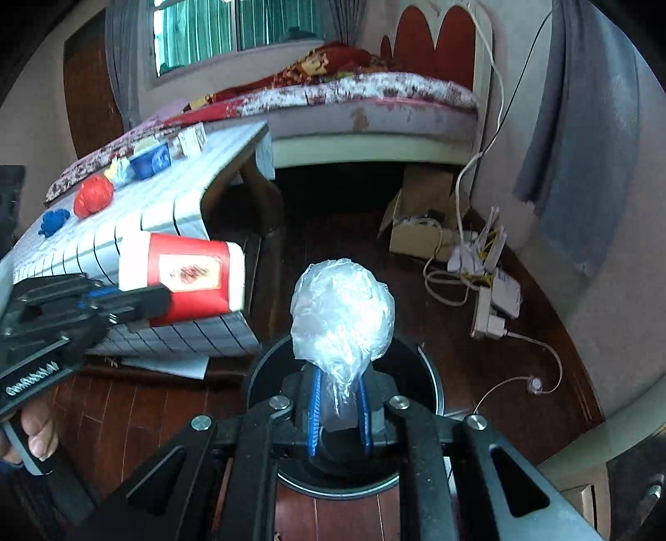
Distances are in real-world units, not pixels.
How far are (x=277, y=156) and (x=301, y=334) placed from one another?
0.766 meters

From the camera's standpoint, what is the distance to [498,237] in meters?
0.636

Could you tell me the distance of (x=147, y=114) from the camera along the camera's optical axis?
142.0 centimetres

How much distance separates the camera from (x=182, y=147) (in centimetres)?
34.9

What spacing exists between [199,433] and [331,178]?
3.246ft

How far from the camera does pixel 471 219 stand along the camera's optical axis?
35.23 inches

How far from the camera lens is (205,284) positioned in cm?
13.7

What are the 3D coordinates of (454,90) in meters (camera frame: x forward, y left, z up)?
(0.578, -0.386, 0.636)

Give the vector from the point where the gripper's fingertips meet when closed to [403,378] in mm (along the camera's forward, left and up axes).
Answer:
(213, -98, -96)

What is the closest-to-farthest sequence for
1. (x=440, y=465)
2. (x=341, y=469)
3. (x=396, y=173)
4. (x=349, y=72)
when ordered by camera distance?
(x=440, y=465), (x=341, y=469), (x=396, y=173), (x=349, y=72)

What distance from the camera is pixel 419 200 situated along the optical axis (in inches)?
35.48

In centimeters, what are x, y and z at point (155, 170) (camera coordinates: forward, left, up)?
(32.0, 30.5, 19.6)

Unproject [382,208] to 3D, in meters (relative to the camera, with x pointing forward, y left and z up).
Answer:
(1.026, -0.197, 0.327)

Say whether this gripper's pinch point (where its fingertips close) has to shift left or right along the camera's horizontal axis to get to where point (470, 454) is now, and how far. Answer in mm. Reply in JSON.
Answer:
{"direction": "right", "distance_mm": 37}

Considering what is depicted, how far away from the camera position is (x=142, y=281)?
10.9 centimetres

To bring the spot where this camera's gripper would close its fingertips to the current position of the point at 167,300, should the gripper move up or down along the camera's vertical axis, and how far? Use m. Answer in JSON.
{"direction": "up", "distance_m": 0.029}

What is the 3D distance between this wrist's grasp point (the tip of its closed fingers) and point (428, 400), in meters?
0.208

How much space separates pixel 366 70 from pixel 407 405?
5.168ft

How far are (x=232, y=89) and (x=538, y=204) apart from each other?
1.765m

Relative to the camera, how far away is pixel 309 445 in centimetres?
6.2

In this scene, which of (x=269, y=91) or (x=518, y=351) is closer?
(x=518, y=351)

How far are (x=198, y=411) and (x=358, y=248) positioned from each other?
0.676 metres

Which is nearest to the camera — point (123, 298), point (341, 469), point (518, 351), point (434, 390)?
point (123, 298)

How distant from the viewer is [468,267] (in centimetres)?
70.5

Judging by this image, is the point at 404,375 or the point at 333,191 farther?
the point at 333,191

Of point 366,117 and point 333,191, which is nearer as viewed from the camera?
point 366,117

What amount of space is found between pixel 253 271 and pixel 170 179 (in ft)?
1.294
